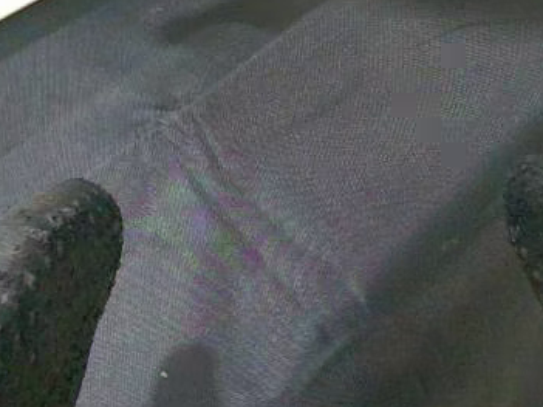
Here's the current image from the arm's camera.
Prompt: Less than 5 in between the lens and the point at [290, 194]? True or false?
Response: False.

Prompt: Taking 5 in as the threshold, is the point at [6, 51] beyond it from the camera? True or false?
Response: True.

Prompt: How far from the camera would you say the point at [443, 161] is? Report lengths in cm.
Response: It's 19.8 cm away.

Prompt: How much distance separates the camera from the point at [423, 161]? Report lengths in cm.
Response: About 19.8 cm.

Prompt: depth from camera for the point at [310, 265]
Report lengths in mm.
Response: Maybe 182 mm.

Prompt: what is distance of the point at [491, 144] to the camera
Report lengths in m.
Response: The camera is 0.201 m from the point at [491, 144].

